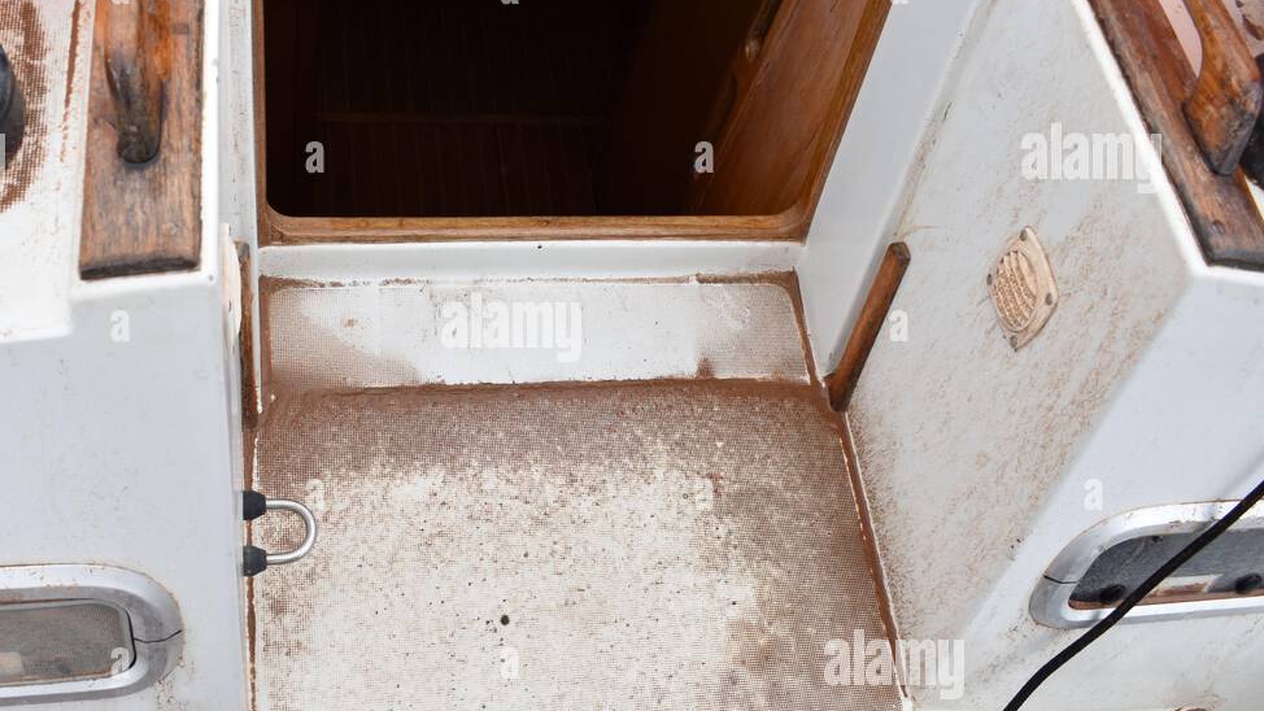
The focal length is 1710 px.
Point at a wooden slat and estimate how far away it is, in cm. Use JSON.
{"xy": [867, 327], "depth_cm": 151.9}
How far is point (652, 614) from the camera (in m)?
1.472
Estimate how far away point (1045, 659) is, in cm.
141.6
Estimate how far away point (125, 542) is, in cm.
115.0
